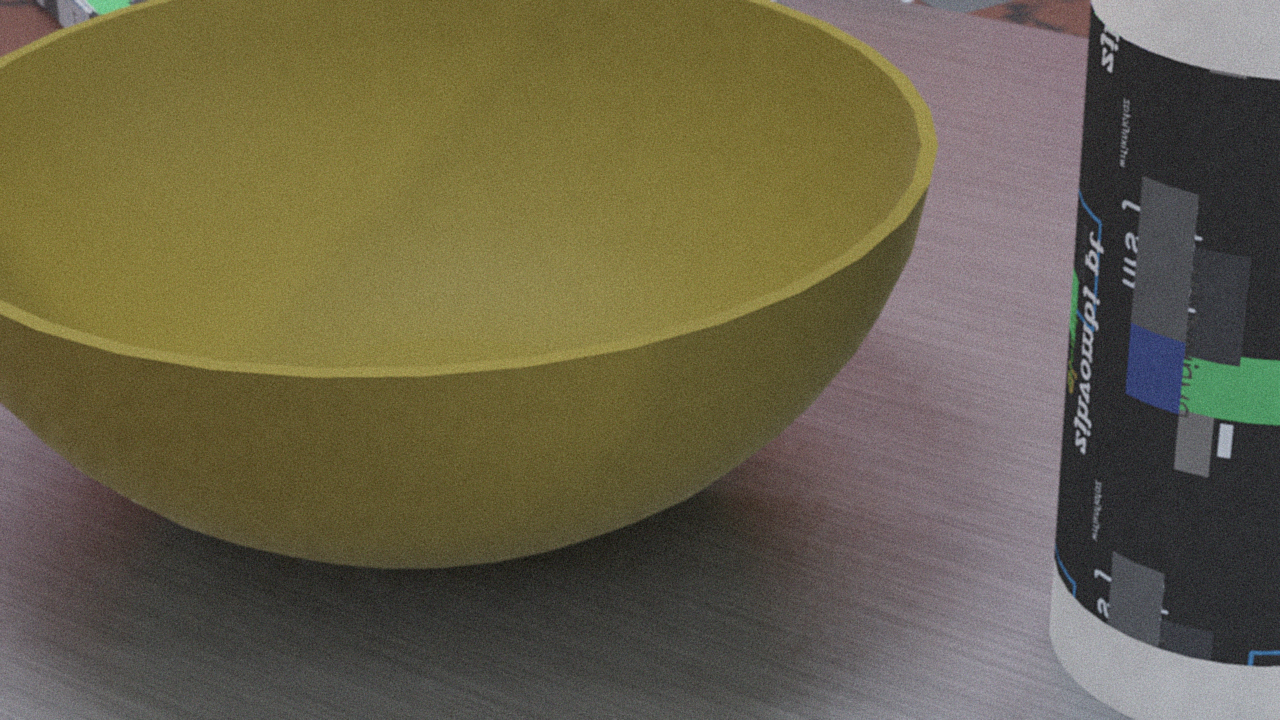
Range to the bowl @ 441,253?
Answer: The z-distance from the camera to the bowl @ 441,253 is 22.2 in.
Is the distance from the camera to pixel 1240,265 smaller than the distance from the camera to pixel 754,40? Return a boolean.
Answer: true
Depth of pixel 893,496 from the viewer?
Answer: The camera is separated from pixel 893,496 by 19.6 in.
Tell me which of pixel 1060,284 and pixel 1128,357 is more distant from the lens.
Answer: Between pixel 1060,284 and pixel 1128,357, the greater distance from the camera belongs to pixel 1060,284.
